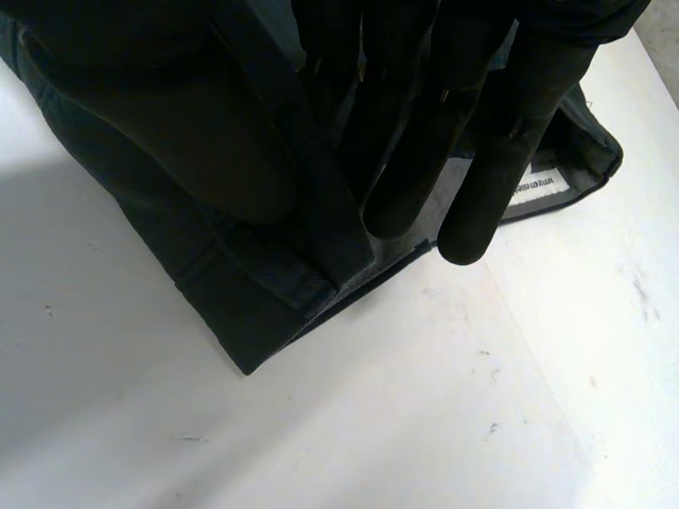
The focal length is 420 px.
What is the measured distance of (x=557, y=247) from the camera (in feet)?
0.895

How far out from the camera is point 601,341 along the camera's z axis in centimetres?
26.6

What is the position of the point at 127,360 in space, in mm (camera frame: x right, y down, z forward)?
(-64, 33, 127)

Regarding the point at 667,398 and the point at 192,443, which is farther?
the point at 667,398

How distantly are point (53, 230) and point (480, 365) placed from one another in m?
0.185

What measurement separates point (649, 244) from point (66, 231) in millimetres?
417

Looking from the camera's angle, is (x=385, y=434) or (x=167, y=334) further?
(x=385, y=434)

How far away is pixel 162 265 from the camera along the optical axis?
135 millimetres

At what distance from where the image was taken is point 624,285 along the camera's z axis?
12.04 inches

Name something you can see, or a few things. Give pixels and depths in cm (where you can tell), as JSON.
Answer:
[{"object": "white label", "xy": [541, 186], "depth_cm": 27.5}, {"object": "shorts", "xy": [245, 287]}]

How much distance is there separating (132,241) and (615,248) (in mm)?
333

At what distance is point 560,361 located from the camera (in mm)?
238

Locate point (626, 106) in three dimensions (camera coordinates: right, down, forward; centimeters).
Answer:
(30.4, -15.1, 43.2)

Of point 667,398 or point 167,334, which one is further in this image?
point 667,398

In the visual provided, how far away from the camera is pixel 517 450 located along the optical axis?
0.199 meters

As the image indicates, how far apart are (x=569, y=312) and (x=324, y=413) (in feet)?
0.598

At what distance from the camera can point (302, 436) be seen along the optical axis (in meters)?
0.148

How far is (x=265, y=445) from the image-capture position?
140mm
